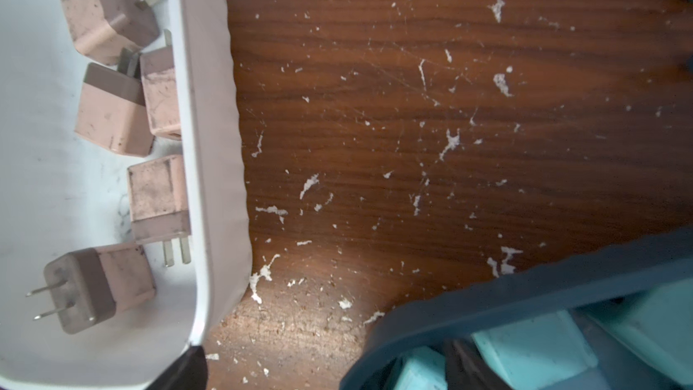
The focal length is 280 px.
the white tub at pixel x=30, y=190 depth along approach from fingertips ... 10.7 cm
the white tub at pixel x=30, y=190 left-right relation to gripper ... left
